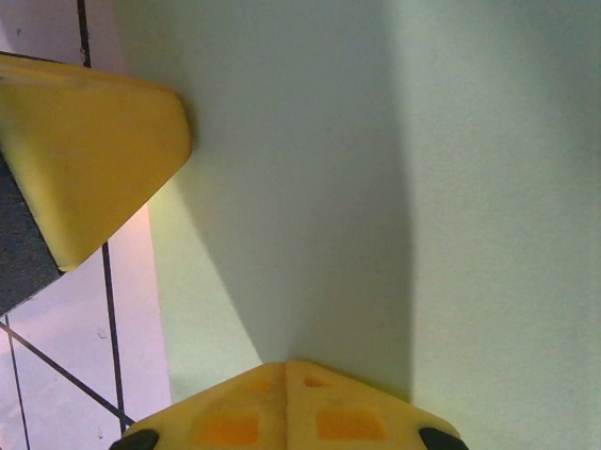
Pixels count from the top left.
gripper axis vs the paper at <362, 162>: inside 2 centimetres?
No
